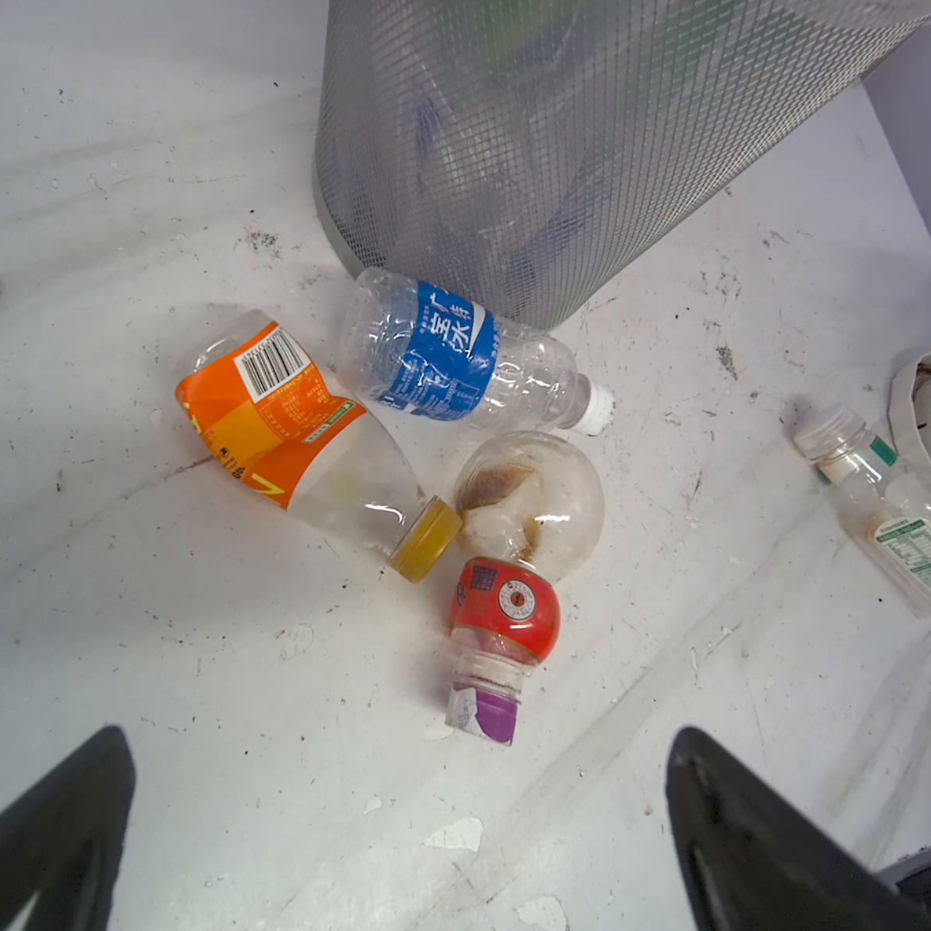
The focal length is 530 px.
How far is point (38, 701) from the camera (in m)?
0.23
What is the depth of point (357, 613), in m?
0.28
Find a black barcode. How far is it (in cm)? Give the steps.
Position in the image: (270, 365)
Endpoints: (244, 382), (296, 344)
Size in the image = sqrt((296 - 244)^2 + (382 - 344)^2) = 64 px
Real size: about 3.2 cm
Distance = focal length * real size / size in the image = 530 * 3.2 / 64 = 26.5 cm
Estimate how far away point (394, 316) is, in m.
0.26
